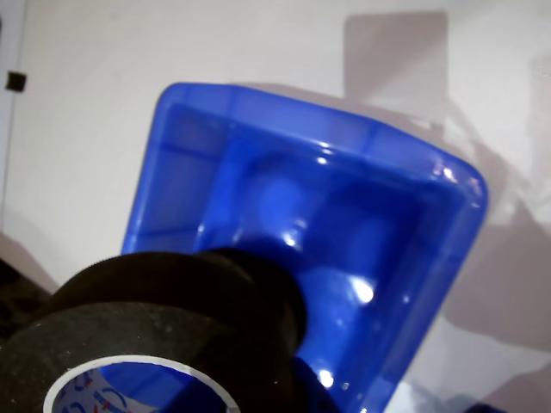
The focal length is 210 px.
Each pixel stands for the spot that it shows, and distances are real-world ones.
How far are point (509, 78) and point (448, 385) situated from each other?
19.7 cm

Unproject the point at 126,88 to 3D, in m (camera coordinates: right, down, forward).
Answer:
(-0.152, -0.126, 0.224)

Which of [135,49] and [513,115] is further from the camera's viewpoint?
[135,49]

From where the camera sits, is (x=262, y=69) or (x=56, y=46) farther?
(x=56, y=46)

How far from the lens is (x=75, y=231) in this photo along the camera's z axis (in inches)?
11.23

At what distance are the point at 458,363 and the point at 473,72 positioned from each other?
184 millimetres

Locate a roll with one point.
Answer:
[164,317]

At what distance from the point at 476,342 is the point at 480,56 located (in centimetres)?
17.6

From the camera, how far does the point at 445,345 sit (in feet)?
0.459

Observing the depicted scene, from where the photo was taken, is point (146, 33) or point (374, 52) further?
point (146, 33)

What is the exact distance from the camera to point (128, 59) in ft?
0.715

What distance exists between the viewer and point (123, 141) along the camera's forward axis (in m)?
0.234

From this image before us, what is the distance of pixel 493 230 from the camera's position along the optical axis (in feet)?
0.411

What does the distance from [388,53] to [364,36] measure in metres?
0.020

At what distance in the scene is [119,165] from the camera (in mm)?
240

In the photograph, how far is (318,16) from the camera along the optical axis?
14.7 centimetres

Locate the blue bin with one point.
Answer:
(207, 138)

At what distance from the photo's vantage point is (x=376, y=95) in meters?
0.141

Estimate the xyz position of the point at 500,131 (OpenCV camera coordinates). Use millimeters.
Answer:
(136, -44, 121)
